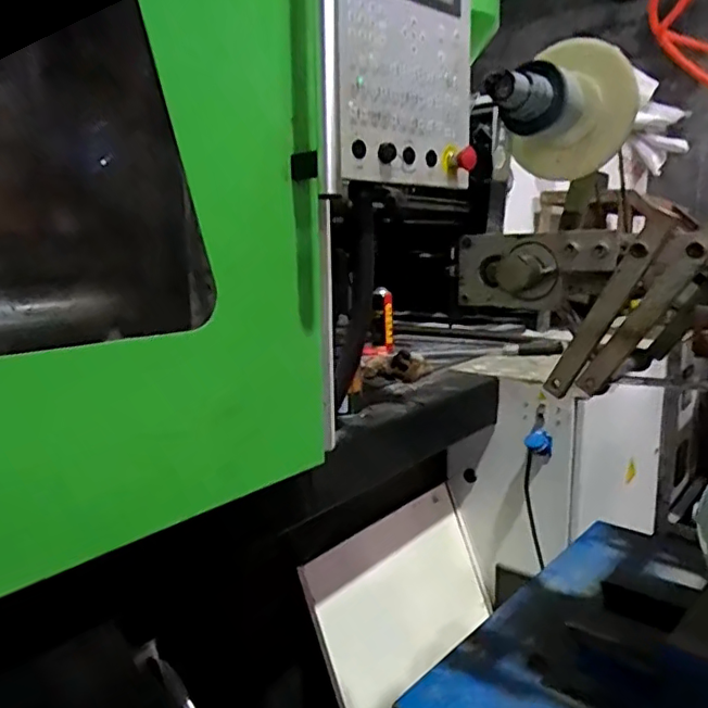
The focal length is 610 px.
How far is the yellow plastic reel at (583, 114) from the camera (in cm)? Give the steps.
Edge pixels: (575, 37), (574, 179)
Physical span ≈ 14.9 cm
Span in the image = sqrt((575 - 574)^2 + (179 - 37)^2) = 142 px
Distance = focal length * physical span / span in the image = 610 * 14.9 / 142 = 64.0 cm
